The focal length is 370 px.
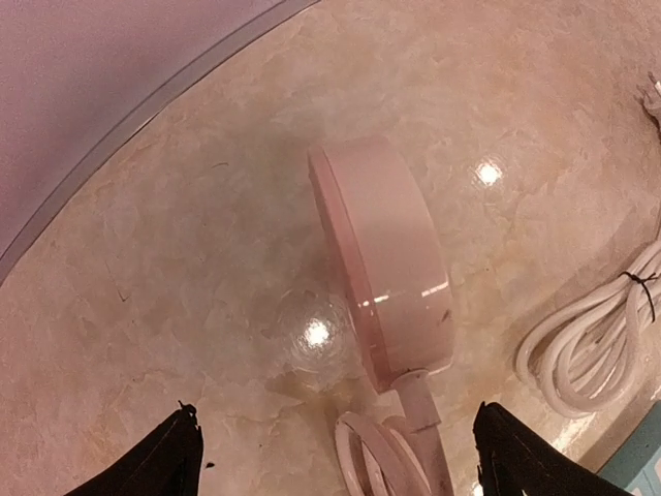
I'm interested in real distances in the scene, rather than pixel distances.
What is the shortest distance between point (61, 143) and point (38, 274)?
0.101 m

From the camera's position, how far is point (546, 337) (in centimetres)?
18.4

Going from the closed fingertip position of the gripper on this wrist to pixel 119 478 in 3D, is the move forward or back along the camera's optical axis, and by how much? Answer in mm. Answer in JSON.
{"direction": "back", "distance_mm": 37}

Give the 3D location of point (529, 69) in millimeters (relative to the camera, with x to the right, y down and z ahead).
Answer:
(145, -131, 218)

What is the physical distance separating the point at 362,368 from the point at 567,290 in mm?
132

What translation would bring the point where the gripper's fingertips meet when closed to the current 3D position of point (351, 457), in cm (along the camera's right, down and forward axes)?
(1.0, 6.2, 8.2)

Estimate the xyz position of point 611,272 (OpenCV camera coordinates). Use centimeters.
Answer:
(18.1, 1.5, 18.7)

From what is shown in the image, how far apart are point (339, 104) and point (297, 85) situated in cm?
3.2

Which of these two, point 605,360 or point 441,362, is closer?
point 441,362

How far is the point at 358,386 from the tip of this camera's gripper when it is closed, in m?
0.096

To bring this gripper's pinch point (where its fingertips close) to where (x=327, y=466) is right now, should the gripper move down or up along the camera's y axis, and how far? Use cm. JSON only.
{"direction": "down", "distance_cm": 7.0}

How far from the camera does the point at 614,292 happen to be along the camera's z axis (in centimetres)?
16.7

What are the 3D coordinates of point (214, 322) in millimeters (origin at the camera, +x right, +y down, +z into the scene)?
(-67, 42, 199)

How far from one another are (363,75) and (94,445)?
0.311 metres

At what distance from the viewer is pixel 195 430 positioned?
0.094m

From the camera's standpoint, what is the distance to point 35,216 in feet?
0.757

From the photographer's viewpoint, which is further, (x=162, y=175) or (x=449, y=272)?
(x=162, y=175)

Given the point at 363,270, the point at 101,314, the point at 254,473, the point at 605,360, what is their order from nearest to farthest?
the point at 363,270
the point at 605,360
the point at 254,473
the point at 101,314

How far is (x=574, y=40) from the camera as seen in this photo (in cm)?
22.3

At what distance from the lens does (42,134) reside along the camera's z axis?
0.199 metres

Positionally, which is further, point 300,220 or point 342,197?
point 300,220

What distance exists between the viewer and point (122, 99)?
232 mm

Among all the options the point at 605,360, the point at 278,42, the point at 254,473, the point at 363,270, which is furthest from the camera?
the point at 278,42

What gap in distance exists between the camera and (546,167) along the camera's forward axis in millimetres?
203

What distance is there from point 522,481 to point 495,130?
0.671 feet

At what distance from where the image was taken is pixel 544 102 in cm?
21.2

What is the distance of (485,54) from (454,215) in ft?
0.426
